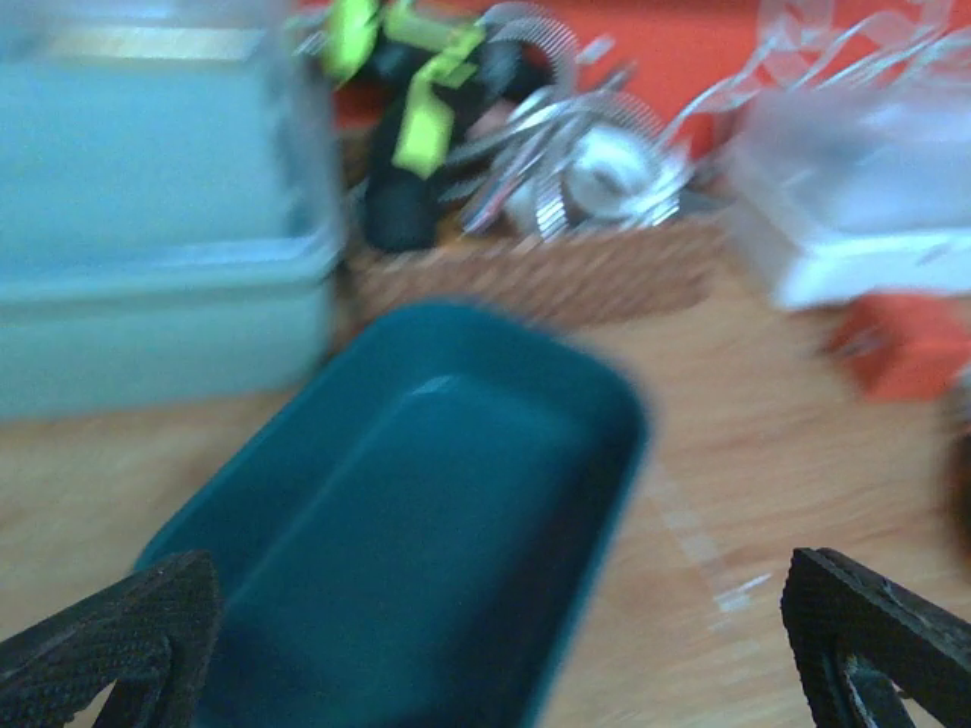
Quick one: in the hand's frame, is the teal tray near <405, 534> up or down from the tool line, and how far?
You'd move 5.5 in down.
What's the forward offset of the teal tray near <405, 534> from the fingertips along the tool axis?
Close to 6.7 in.
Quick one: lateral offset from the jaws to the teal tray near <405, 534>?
Something like 2.0 in left.
